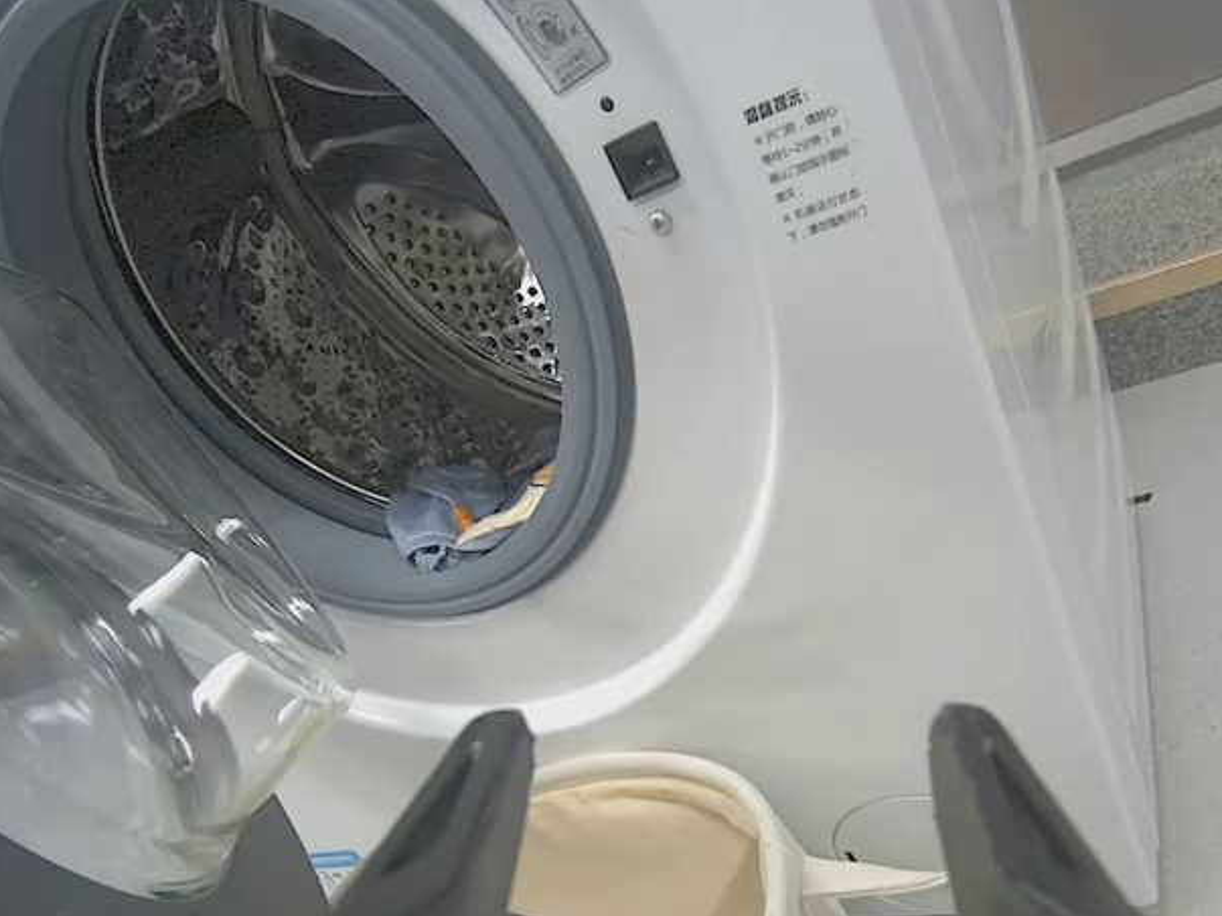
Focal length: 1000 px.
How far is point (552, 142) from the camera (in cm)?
37.5
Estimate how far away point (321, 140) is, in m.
0.762
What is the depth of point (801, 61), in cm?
31.6
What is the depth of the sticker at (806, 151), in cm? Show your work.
True size ≈ 4.7 cm
Edges: (786, 92), (835, 232)
Size in pixels = √((835 − 786)² + (232 − 92)²) = 148 px
Depth = focal length × true size / size in pixels = 1000 × 4.7 / 148 = 31.8 cm
